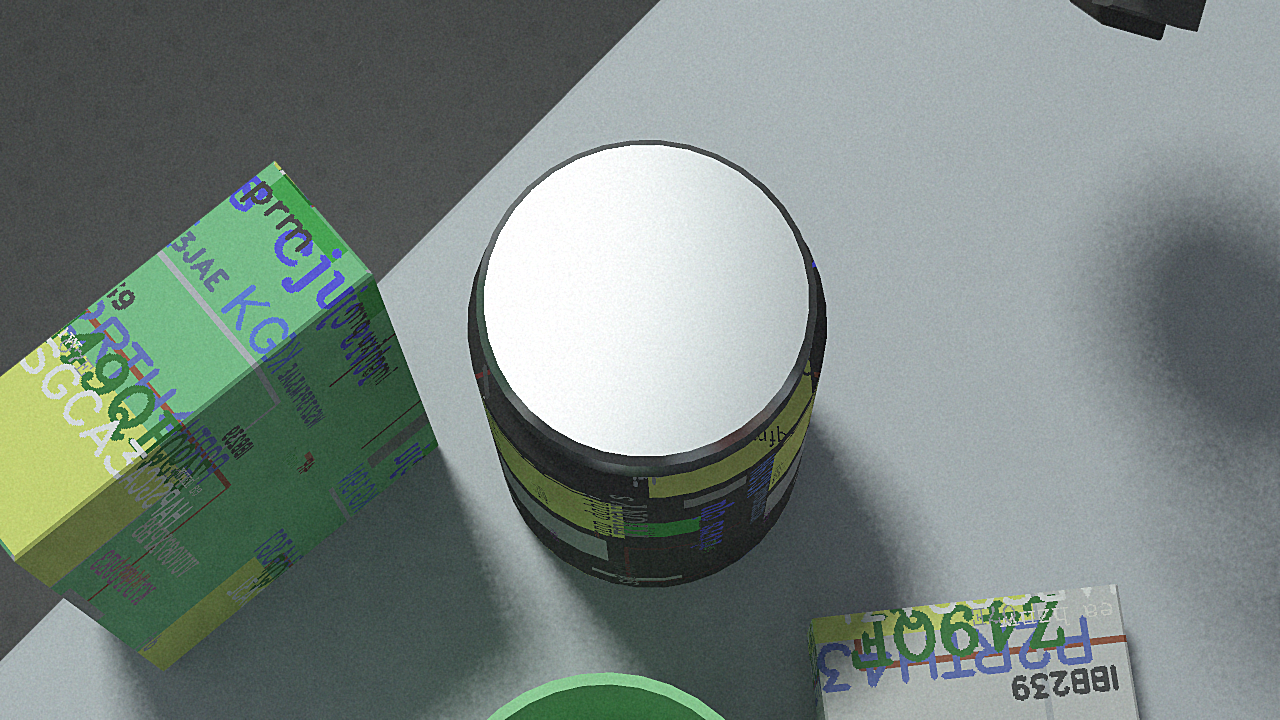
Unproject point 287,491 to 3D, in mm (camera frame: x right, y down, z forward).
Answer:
(-91, 34, 657)

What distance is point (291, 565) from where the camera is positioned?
0.720 metres

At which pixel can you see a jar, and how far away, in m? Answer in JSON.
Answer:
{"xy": [648, 359], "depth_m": 0.583}

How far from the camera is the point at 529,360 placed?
0.584m

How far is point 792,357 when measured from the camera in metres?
0.583

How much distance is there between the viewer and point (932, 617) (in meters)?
0.685

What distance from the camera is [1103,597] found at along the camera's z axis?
0.686 meters

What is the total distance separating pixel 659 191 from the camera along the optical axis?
0.594 m

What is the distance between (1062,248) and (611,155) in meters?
0.197

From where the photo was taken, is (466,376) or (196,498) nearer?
(196,498)

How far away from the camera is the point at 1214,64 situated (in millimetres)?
758

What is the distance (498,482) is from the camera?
28.63 inches

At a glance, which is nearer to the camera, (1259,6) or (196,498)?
(196,498)

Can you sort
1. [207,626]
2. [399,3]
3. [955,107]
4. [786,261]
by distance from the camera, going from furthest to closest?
[399,3], [955,107], [207,626], [786,261]

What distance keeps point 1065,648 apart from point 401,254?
87.3 cm

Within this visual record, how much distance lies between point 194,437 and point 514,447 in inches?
3.13

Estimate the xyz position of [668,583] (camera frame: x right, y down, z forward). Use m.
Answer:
(0.008, 0.062, 0.707)

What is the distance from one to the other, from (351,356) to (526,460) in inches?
1.91
